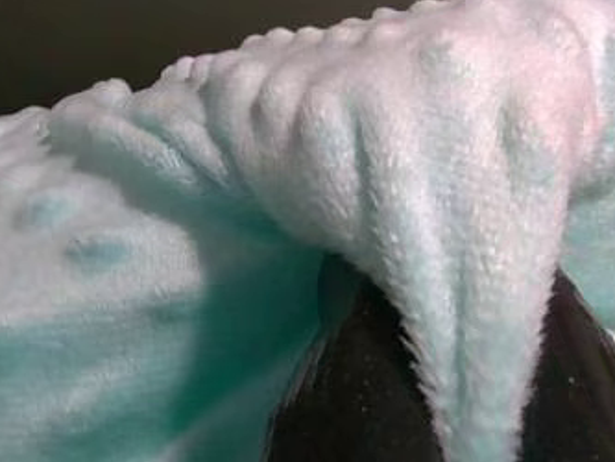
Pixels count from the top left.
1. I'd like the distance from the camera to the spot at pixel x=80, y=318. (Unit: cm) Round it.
10 cm
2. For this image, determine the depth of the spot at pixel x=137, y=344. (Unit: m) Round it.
0.10 m
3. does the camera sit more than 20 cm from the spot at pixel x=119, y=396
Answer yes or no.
no
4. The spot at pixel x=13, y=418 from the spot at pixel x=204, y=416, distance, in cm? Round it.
2 cm
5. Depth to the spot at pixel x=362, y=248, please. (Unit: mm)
71 mm
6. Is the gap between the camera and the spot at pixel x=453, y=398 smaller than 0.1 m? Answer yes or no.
yes
